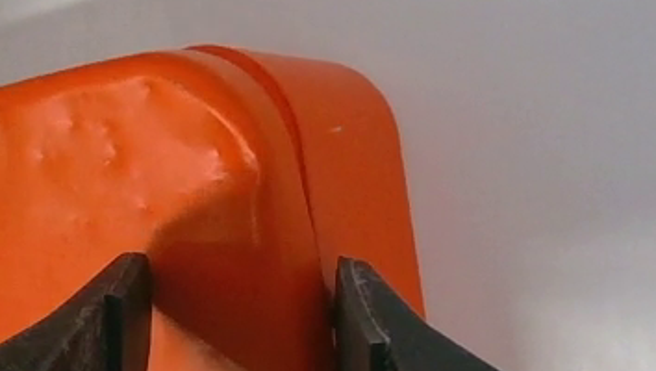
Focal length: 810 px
Camera distance of the spot at (143,186)? Tell me briefly.
Roughly 145 mm from the viewpoint.
Now find how far the spot at (267,180) is from the spot at (473,219). Tell me briefly.
roughly 70 mm
How far is the spot at (2,290) from where the picture was taken? Answer in a sentence.
The camera is 163 mm from the spot at (2,290).
Estimate the camera's range to the spot at (471,91). Tell me briefly.
Depth: 188 mm.
